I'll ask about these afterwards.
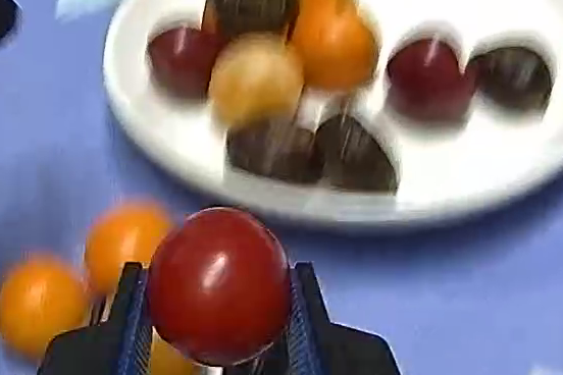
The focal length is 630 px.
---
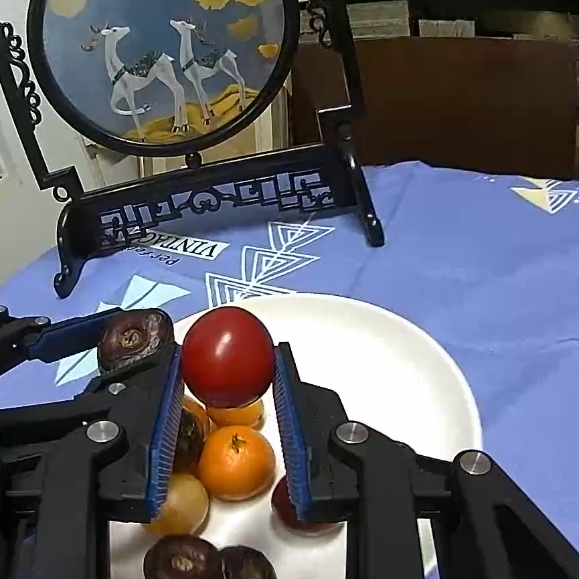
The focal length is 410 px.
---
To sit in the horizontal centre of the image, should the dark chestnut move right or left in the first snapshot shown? left
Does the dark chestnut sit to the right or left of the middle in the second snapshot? left
